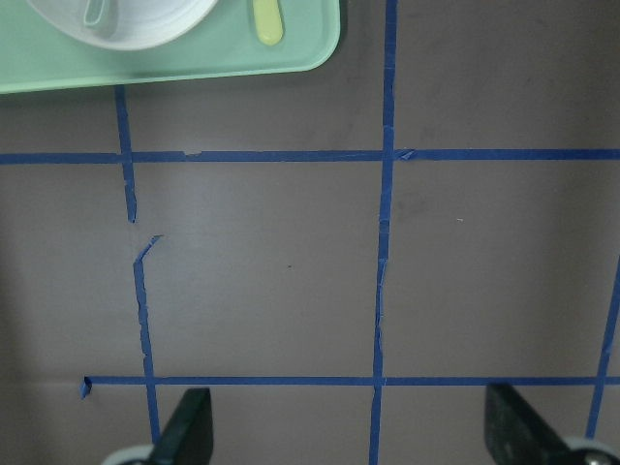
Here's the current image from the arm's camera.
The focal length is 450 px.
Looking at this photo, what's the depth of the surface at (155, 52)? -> About 394 mm.
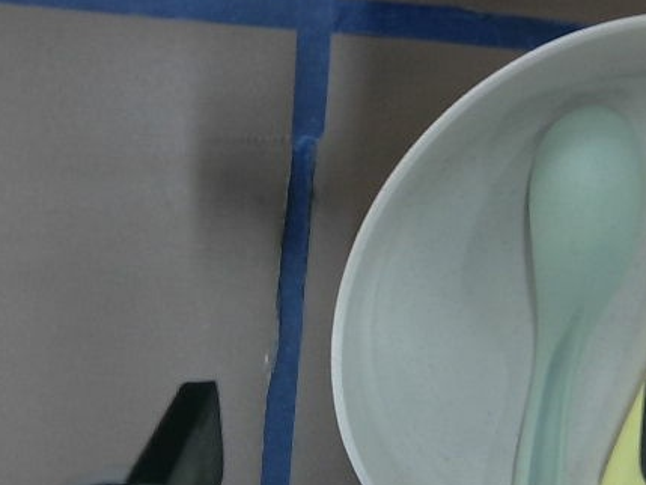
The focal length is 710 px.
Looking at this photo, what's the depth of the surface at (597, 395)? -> About 245 mm.
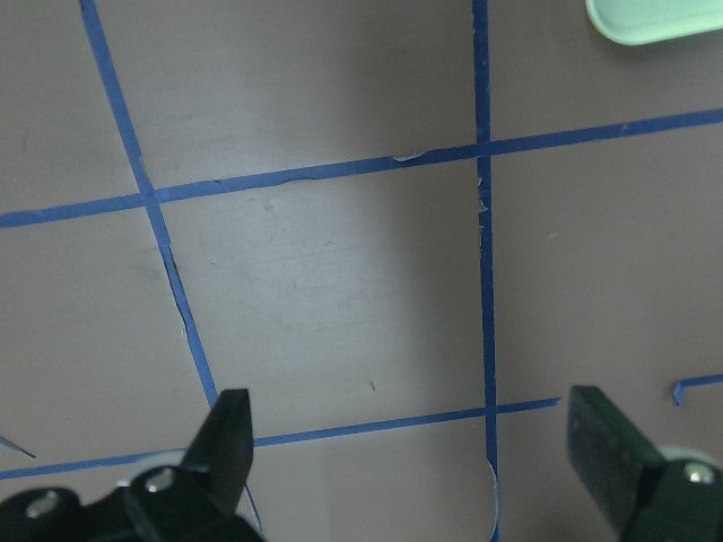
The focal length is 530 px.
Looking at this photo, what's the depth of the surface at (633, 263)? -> About 418 mm.
